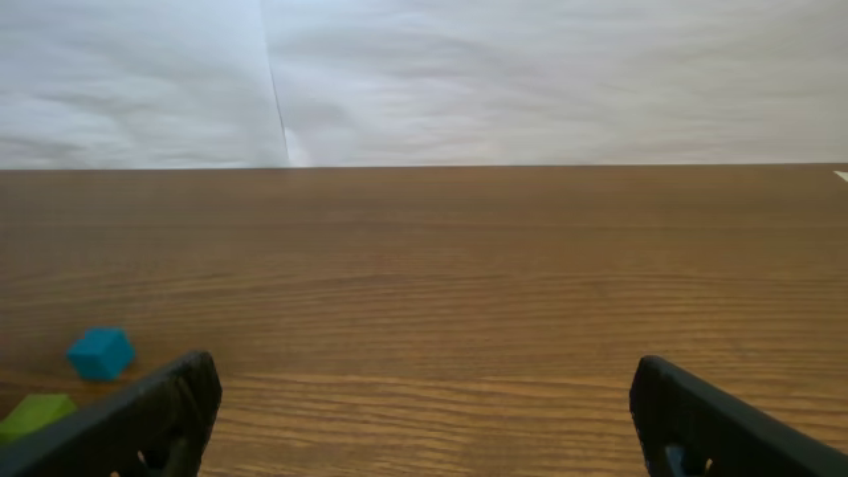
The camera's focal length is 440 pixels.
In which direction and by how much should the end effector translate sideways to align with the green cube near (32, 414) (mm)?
Should be 239 millimeters left.

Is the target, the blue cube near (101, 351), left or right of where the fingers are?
Left for the blue cube near (101, 351).

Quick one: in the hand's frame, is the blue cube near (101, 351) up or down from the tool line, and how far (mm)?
Go 142 millimeters down.

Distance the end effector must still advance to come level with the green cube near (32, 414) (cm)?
Still 10.4 centimeters.

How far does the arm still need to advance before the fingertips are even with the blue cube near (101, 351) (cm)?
It's 15.8 centimeters.

